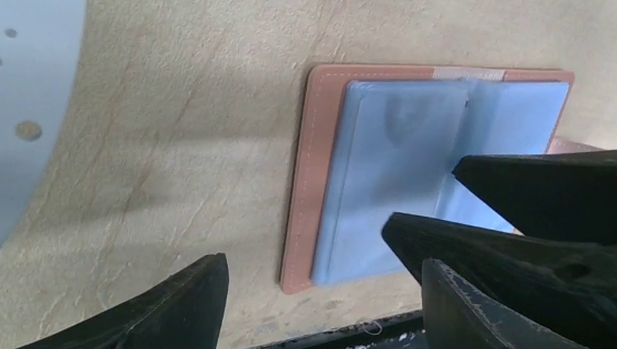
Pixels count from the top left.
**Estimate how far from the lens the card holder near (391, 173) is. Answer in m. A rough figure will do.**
About 0.20 m

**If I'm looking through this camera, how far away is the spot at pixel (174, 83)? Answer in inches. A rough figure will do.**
About 6 in

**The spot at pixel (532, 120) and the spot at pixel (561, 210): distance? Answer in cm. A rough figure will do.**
About 6 cm

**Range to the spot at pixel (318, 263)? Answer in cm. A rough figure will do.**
About 21 cm

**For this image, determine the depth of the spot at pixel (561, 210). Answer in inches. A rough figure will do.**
About 7 in

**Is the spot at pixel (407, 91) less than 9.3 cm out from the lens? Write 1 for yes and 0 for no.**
0

